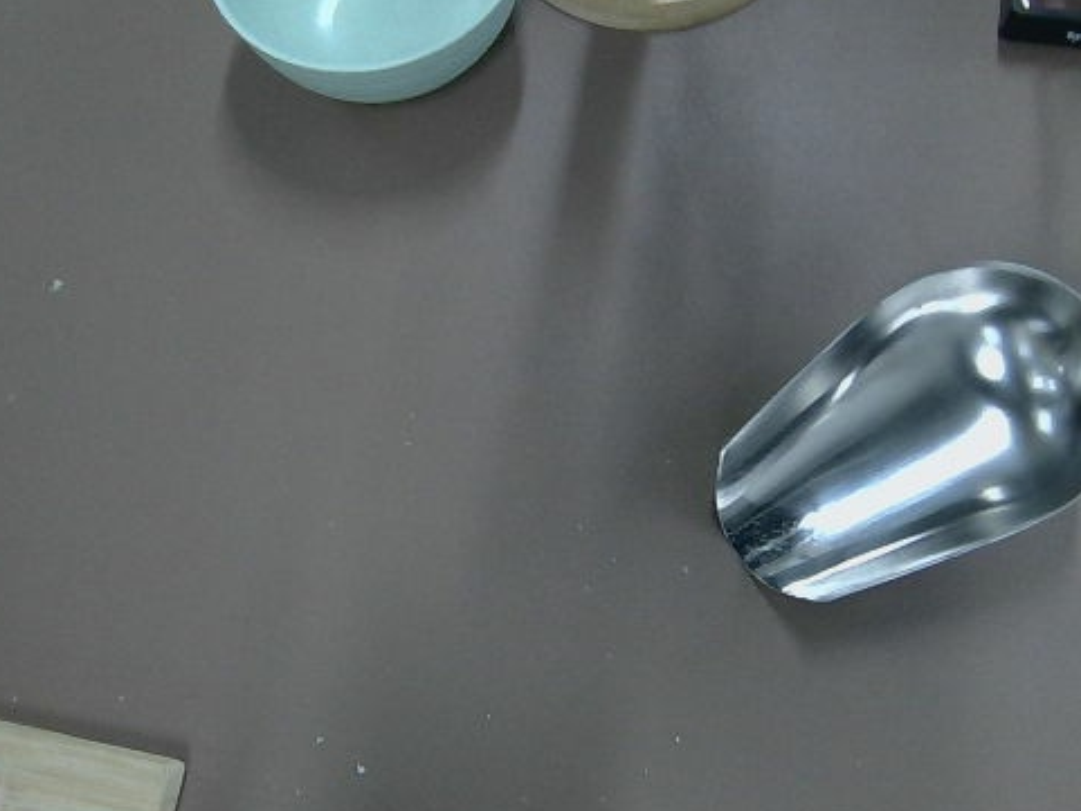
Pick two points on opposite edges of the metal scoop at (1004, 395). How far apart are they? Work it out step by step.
Actual size ≈ 9.4 cm
Edges: (956, 270), (1050, 513)
Size in pixels = √((1050 − 956)² + (513 − 270)²) = 261 px
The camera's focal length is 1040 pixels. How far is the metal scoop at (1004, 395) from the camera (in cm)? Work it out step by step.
Depth = focal length × actual size ÷ size in pixels = 1040 × 9.4 ÷ 261 = 37.5 cm
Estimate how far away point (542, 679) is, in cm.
39.3
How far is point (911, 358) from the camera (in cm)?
38.3
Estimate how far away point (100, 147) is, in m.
0.469
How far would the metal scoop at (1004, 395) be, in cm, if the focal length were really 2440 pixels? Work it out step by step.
Depth = focal length × actual size ÷ size in pixels = 2440 × 9.4 ÷ 261 = 87.9 cm
